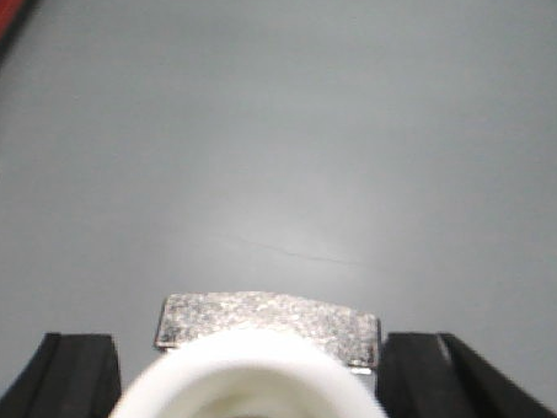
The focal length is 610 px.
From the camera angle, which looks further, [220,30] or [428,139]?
[220,30]

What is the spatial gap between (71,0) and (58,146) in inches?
23.98

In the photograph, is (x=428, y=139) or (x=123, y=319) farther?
(x=428, y=139)

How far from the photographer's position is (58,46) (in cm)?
173.7

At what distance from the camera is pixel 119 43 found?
174.4 centimetres

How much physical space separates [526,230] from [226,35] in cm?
97.2

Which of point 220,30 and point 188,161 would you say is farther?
point 220,30

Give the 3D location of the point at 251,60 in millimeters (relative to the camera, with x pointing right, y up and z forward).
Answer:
(-76, 415, 1702)

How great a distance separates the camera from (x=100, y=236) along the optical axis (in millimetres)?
1356

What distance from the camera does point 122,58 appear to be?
1.708m

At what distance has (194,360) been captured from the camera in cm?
11.5

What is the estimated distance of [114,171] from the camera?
1467mm

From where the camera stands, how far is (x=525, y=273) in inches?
51.70

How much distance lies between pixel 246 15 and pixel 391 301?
3.302 feet

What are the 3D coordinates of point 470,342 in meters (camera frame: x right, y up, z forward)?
(0.369, -0.258, 1.199)

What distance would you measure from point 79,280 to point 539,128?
1.167 metres

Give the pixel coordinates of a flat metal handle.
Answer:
(269,322)

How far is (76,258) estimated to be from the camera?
132.2cm
